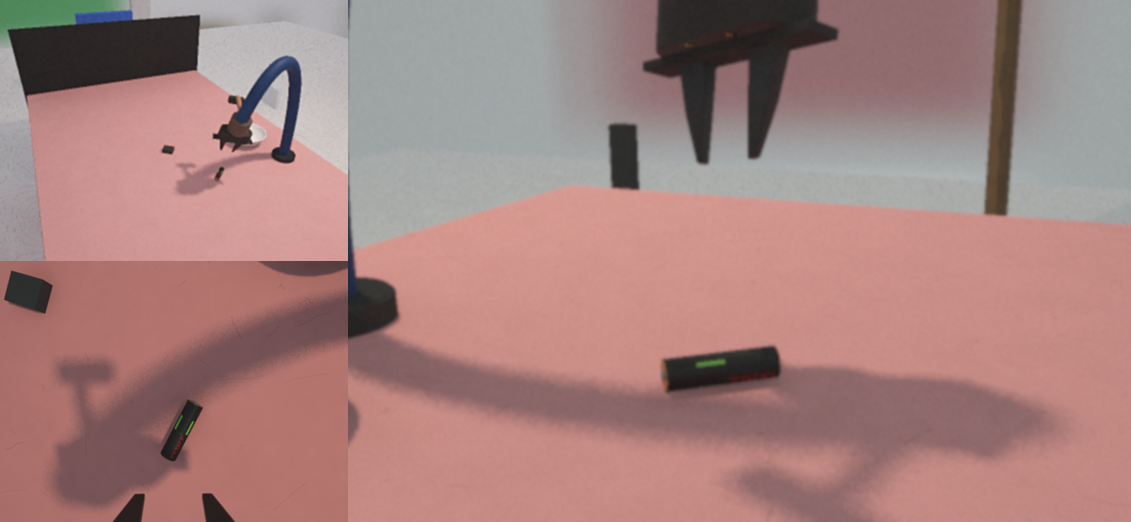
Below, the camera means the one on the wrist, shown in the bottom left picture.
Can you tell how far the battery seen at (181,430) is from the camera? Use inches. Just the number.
9.8
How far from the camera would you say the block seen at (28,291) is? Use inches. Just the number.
10.8
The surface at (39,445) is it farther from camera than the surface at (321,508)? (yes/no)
yes
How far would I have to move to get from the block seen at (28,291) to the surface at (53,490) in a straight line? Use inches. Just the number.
9.3
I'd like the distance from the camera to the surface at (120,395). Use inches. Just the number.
11.0
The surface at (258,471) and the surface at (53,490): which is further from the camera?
surface at (53,490)
